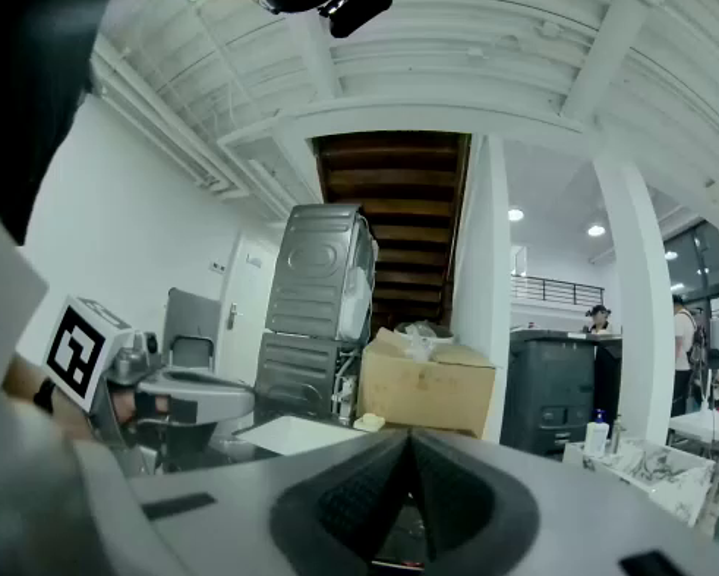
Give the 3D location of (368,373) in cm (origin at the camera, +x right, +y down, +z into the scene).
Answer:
(2.7, 33.3, 83.1)

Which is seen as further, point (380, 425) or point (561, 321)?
point (561, 321)

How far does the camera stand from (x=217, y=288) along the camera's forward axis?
2.499 meters

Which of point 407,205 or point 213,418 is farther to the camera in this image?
point 407,205

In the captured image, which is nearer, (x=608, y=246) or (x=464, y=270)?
(x=464, y=270)

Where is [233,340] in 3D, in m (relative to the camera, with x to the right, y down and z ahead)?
(-1.620, 0.621, 2.671)

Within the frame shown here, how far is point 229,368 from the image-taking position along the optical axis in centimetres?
254.1

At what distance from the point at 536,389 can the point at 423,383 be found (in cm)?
71.6

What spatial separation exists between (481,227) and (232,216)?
2.797 metres

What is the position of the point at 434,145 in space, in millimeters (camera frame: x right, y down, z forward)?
(552, -1179, 1602)

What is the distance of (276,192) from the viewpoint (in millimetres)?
2426

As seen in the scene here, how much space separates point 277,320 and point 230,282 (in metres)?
1.801

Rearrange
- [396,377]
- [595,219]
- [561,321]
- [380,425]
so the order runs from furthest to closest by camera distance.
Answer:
[561,321] > [595,219] > [396,377] > [380,425]

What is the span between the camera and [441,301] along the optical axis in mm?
2548

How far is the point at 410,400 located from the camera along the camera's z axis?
0.754 m

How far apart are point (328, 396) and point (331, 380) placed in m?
0.089

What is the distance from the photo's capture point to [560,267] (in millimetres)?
3649

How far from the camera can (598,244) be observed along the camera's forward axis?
2.604m

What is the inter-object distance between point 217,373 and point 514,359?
9.715ft

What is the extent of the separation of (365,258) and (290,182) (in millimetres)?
1504

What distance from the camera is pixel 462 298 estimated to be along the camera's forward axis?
1.956m

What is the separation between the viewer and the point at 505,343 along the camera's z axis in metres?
0.878

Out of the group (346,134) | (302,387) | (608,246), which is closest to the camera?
(302,387)
